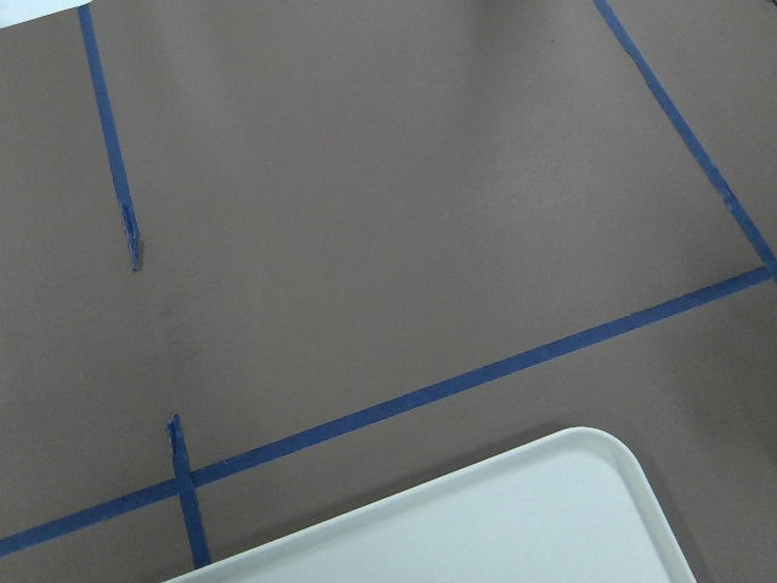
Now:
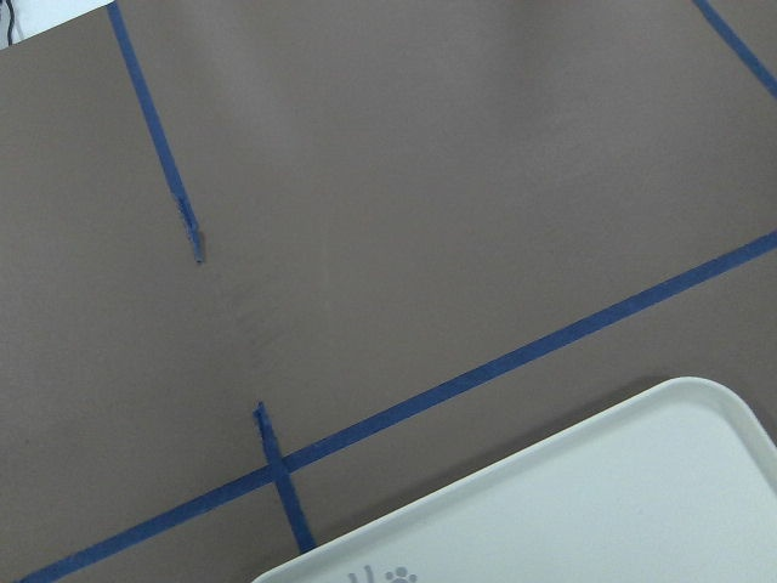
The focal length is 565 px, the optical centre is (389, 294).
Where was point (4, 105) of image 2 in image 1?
out of view
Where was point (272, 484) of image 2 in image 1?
[176, 497]
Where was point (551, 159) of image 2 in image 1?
[486, 205]
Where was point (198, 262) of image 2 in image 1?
[133, 270]
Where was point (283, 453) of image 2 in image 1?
[191, 468]
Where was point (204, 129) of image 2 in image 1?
[157, 139]
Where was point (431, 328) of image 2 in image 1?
[352, 357]
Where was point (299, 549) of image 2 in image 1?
[194, 564]
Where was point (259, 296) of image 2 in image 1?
[188, 309]
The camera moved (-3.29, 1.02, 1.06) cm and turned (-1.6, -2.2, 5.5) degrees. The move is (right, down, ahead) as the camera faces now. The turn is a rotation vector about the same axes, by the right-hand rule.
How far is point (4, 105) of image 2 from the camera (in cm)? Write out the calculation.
Match in image 1: out of view, so can't triangulate
Estimated depth ≈ 44.5 cm
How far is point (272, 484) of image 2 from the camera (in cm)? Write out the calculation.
Match in image 1: (176, 497)
Lens distortion: small
Without the rotation = (176, 497) rotated by (1.6, 2.2, -5.5) degrees = (221, 495)
Disparity in x = 221 − 272 = -51 px
Pixels from centre = 221 − 389 = -168 px
Depth = (focal length × move right − pixels from centre × move ahead) / disparity = (565 × (-3.29) − (-168) × 1.06) / (-51) = (-1858.85 − (-178.08)) / (-51) = -1680.77 / (-51) = 33.0 cm
